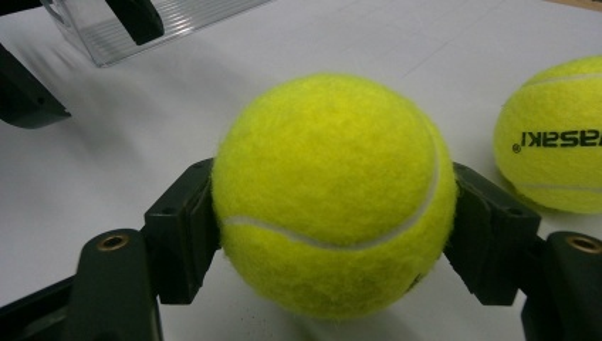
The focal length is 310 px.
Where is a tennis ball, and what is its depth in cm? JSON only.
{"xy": [548, 127], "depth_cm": 11.8}
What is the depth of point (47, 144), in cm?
19.2
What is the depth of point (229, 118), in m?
0.204
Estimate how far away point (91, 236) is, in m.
0.146
